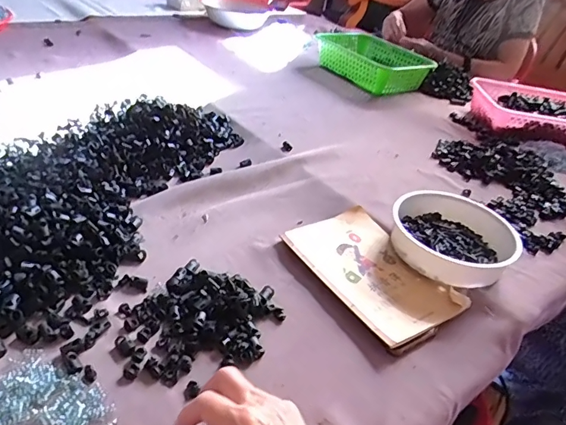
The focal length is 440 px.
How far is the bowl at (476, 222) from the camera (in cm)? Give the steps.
Edge pixels: (392, 207), (520, 256)
True span ≈ 19.0 cm
Apparent span = √((520 − 392)² + (256 − 207)²) = 137 px
Depth = focal length × true span / apparent span = 440 × 19.0 / 137 = 61.0 cm
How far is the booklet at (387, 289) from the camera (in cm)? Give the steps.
Edge pixels: (319, 221), (432, 336)
True span ≈ 20.6 cm
Apparent span = √((432 − 319)² + (336 − 221)²) = 161 px
Depth = focal length × true span / apparent span = 440 × 20.6 / 161 = 56.3 cm
